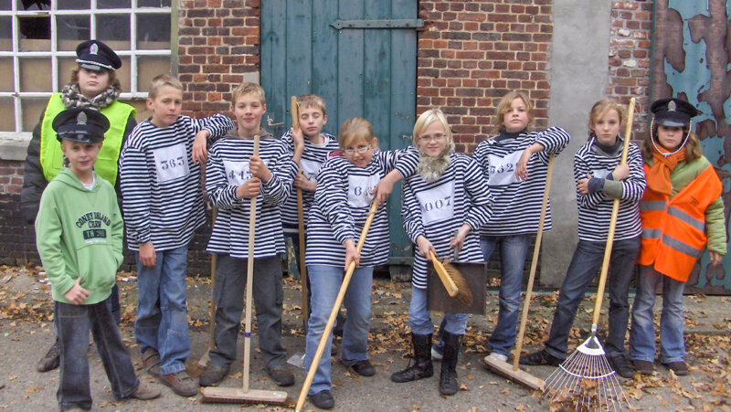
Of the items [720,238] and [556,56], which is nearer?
[720,238]

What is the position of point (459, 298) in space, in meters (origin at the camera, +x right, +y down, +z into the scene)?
(0.56, 0.55, 3.90)

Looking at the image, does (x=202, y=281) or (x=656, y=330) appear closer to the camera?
(x=656, y=330)

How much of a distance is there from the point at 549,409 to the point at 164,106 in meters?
2.96

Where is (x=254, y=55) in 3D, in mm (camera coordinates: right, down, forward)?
(-1034, -1405, 6062)

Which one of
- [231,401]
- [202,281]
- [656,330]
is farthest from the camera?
[202,281]

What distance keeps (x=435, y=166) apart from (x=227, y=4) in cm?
312

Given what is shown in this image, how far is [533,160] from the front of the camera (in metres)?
4.38

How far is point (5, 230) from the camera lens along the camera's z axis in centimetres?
659

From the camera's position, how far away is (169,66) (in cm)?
643

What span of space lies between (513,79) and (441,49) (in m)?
0.71

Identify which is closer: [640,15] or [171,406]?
[171,406]

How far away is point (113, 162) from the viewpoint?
4.32 meters

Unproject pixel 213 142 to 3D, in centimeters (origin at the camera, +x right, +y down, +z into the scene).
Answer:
(-101, -43, 433)

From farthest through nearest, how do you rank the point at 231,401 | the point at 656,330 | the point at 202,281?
the point at 202,281, the point at 656,330, the point at 231,401

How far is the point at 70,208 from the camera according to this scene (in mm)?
3529

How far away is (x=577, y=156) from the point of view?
4.43m

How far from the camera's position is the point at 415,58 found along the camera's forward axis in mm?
6059

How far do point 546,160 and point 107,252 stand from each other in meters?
2.85

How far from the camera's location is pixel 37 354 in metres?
4.57

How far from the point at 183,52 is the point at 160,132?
229cm

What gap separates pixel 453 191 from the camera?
403cm

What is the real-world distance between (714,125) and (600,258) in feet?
7.84
